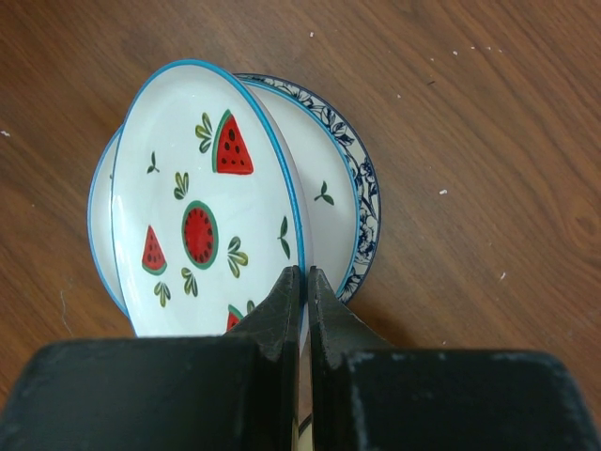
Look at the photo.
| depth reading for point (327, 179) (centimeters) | 26.8 |
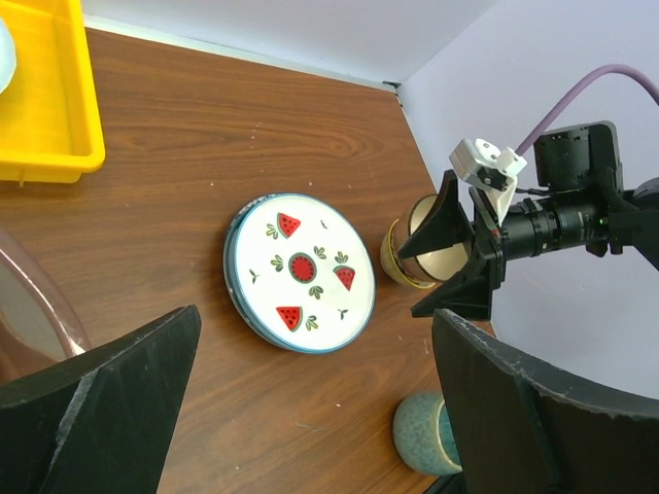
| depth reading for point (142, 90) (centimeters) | 50.4 |
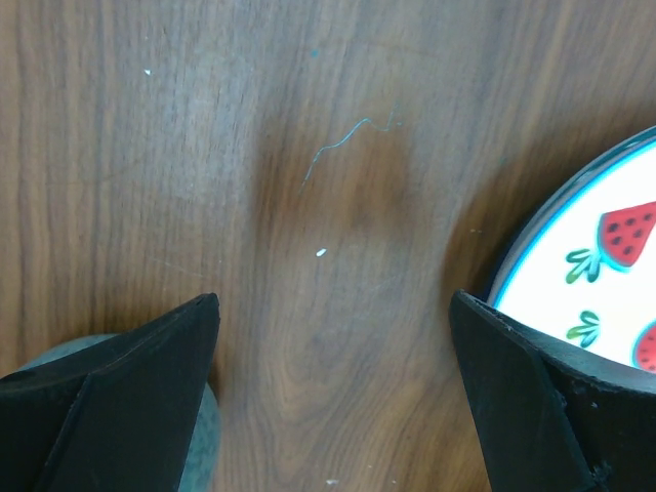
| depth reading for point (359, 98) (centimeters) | 17.9 |
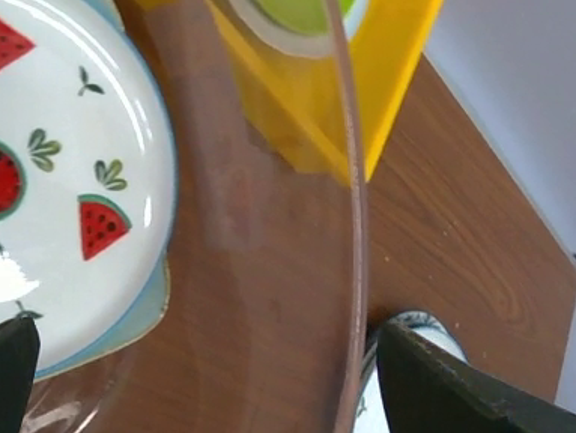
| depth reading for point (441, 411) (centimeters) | 10.5 |
